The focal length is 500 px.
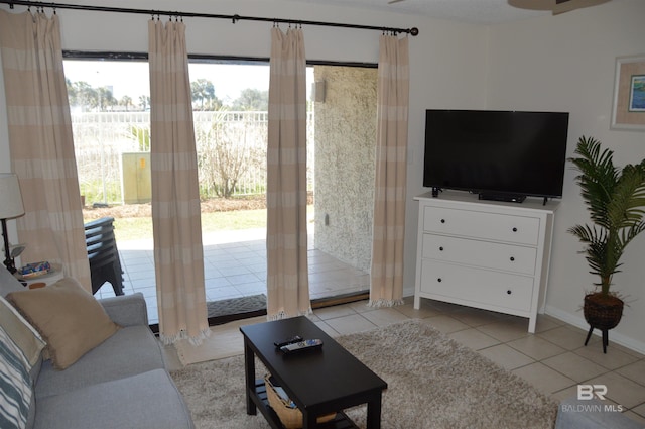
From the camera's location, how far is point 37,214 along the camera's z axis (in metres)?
3.07

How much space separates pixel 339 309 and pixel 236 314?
876 millimetres

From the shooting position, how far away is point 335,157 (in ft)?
16.7

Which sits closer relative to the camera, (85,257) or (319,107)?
(85,257)

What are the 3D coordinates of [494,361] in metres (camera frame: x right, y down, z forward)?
(1.15, 0.99, 3.33)

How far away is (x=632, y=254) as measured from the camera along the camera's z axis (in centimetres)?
356

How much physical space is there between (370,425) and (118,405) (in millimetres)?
1052

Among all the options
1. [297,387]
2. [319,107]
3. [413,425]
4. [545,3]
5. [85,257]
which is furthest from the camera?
[319,107]

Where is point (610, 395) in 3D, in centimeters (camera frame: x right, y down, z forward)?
(173, 108, 297)

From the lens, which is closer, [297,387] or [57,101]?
[297,387]

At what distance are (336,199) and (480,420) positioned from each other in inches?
113

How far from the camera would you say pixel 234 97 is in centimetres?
382

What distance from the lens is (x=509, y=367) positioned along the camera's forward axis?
3270 millimetres

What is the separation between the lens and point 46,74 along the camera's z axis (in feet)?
9.65

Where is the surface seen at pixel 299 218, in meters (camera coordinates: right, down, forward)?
(-0.18, 0.03, 3.83)

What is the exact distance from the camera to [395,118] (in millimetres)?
4043

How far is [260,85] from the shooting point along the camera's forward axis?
12.6ft

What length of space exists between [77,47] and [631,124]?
374 centimetres

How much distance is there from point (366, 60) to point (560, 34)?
1.53 meters

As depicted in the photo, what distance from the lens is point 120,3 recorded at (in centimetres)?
315

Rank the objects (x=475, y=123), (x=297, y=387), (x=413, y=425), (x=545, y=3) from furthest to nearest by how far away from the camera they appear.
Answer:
(x=475, y=123) → (x=413, y=425) → (x=297, y=387) → (x=545, y=3)

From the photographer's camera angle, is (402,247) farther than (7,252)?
Yes

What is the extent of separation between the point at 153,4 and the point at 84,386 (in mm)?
2367
